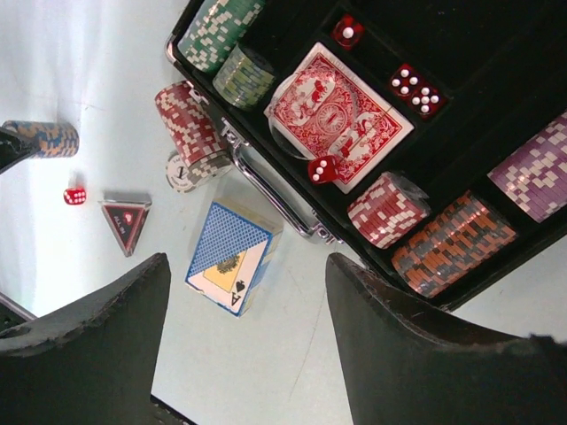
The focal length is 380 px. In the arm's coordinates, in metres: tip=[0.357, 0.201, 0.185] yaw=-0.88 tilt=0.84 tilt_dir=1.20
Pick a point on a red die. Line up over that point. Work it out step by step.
Red die: pixel (76, 195)
Going straight down, the gripper lands at: (341, 208)
Gap right in the picture ≈ -0.309 m
Gap up in the picture ≈ -0.009 m (measured in the arm's xy plane; from this camera angle, the point appears above the landing spot)
Picture right, in the arm's axes = (cos(yaw), sin(yaw)) = (cos(-0.88), sin(-0.88)) = (0.637, -0.771)
Picture up, in the arm's axes = (-sin(yaw), cos(yaw)) = (0.771, 0.637)
Move = gap right × picture right + gap up × picture up = -0.309 × (0.637, -0.771) + (-0.009) × (0.771, 0.637) = (-0.204, 0.233) m
Goal = tip + move = (0.357, 0.201) + (-0.204, 0.233) = (0.153, 0.434) m
Distance to move = √((-0.204)² + 0.233²) = 0.310 m
Lined up before the move (within 0.02 m)? 0.310 ≥ 0.02, so no
